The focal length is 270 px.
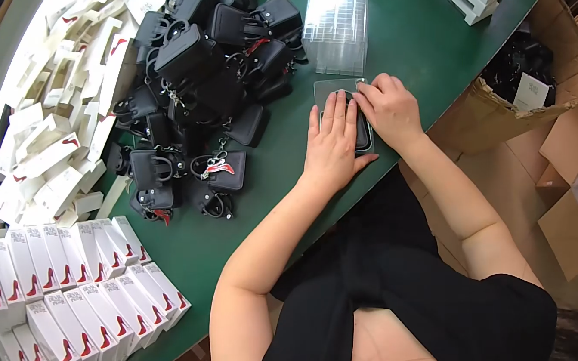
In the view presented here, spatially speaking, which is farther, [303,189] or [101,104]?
[101,104]

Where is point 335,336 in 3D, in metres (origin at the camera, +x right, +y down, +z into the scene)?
(0.042, 0.146, 0.215)

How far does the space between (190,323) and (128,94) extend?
0.530 m

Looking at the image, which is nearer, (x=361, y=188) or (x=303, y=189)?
(x=303, y=189)

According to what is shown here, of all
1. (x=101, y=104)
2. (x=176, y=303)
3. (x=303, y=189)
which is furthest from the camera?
(x=176, y=303)

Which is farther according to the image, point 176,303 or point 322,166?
point 176,303

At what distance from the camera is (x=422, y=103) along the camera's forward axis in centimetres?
42.6

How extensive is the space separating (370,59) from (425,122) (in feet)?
0.509

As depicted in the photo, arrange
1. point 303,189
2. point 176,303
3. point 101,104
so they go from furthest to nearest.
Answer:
point 176,303
point 101,104
point 303,189

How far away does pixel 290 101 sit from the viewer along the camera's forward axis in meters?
0.483

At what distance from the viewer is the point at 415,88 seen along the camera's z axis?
422mm

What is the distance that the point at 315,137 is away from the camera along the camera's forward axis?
409 millimetres

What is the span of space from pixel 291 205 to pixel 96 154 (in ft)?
1.828

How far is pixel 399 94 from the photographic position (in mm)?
360

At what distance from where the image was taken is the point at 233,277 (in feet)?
1.146

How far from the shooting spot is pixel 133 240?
54.2 cm

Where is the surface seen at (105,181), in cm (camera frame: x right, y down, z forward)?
(-49.5, 0.0, 59.1)

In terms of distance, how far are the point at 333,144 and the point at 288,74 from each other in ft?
0.599

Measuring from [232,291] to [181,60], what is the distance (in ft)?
1.048

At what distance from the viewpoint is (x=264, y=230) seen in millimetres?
372

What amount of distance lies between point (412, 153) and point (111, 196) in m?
0.700

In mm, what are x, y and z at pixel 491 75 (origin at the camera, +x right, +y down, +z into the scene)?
(592, -317, 568)

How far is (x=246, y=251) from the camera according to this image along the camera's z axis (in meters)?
0.366
